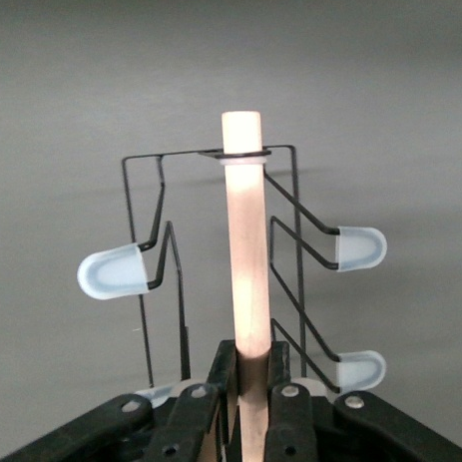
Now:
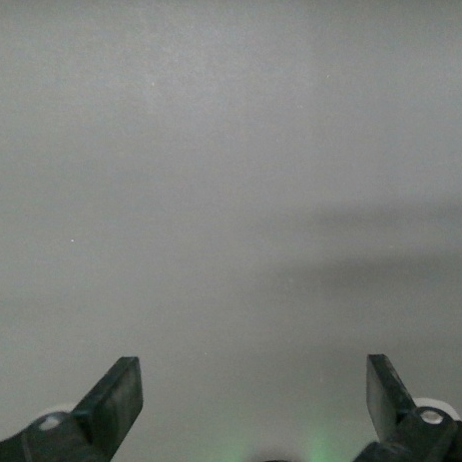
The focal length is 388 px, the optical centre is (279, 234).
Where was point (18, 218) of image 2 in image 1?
[75, 307]
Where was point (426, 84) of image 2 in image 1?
out of view
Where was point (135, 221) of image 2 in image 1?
[209, 307]
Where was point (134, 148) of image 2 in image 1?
[213, 228]
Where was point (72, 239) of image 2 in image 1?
[136, 330]
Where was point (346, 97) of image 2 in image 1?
[446, 170]
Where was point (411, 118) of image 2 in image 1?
out of view
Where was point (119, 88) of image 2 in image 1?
[200, 163]
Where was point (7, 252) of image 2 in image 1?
[60, 346]
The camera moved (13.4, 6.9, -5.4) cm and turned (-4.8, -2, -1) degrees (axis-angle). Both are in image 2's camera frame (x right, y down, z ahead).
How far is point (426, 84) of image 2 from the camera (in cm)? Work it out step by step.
Same point in image 1: out of view, so can't triangulate
Estimated depth ≈ 51.0 cm
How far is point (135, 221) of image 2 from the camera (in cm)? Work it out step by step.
Same point in image 1: (209, 307)
Lens distortion: small
Without the rotation = (209, 307) rotated by (4.8, 2, 1) degrees = (223, 272)
Shift in x = 223 - 135 = 88 px
Pixels from centre = 223 - 279 = -56 px
Depth = (focal length · move right - pixels from centre · move ahead) / shift = (388 · 13.4 - (-56) · (-5.4)) / 88 = (5199.2 - 302.4) / 88 = 4896.8 / 88 = 55.6 cm
